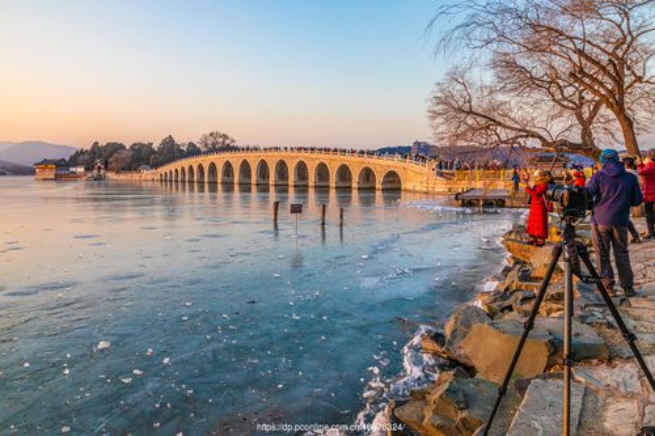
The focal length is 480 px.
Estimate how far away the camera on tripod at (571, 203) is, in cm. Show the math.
Edges: (548, 201), (592, 201)
Physical span ≈ 29.9 cm
Span in the image = 592 - 548 = 44 px
Distance = focal length * physical span / span in the image = 480 * 29.9 / 44 = 326.2 cm
